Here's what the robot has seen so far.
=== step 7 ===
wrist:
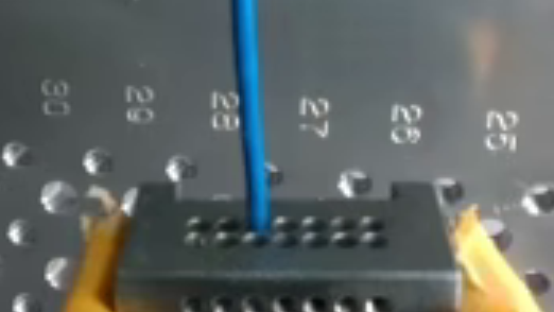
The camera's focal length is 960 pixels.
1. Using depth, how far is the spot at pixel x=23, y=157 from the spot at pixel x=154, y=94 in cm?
around 3.8 centimeters
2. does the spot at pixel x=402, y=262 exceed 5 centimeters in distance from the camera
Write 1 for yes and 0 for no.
1
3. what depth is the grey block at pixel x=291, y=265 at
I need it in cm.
around 11.3 centimeters
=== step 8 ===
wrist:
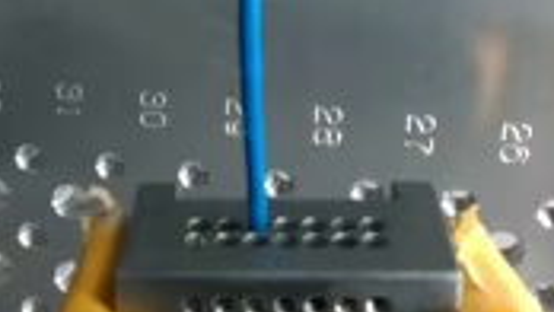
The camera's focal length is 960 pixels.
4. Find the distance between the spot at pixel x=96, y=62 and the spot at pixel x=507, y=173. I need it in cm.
around 9.3 centimeters
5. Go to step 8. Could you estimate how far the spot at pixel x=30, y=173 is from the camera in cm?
around 22.6 centimeters
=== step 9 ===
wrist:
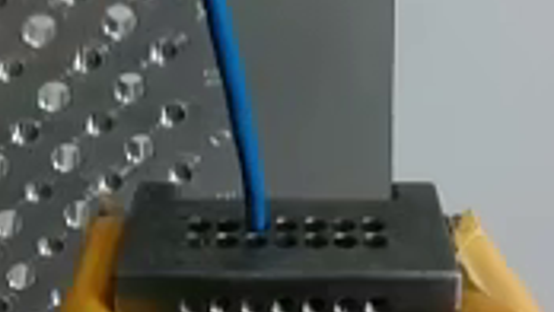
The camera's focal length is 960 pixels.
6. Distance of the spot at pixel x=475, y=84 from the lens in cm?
around 102.8 centimeters
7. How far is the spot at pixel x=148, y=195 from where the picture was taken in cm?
around 12.7 centimeters
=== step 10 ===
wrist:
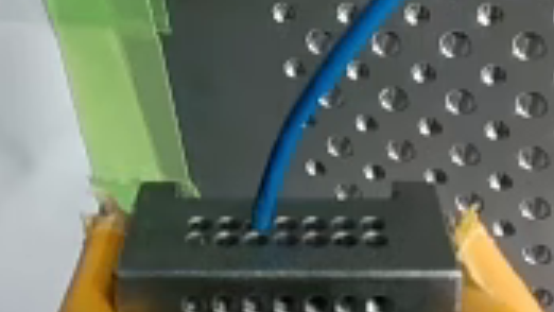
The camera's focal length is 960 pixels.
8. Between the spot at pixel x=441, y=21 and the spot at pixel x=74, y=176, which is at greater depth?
the spot at pixel x=74, y=176
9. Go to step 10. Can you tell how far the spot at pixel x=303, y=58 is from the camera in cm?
around 29.2 centimeters
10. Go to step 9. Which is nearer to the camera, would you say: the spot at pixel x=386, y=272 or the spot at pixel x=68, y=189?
the spot at pixel x=386, y=272
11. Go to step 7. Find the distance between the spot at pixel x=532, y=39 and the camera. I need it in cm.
around 19.5 centimeters
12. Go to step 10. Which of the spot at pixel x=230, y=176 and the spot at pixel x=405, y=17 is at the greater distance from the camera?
the spot at pixel x=230, y=176
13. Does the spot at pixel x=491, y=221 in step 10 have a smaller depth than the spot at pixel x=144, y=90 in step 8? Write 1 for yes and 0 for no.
0
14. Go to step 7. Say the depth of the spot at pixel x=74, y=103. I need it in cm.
around 21.7 centimeters
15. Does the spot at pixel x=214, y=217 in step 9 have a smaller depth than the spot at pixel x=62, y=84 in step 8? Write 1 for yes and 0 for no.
1
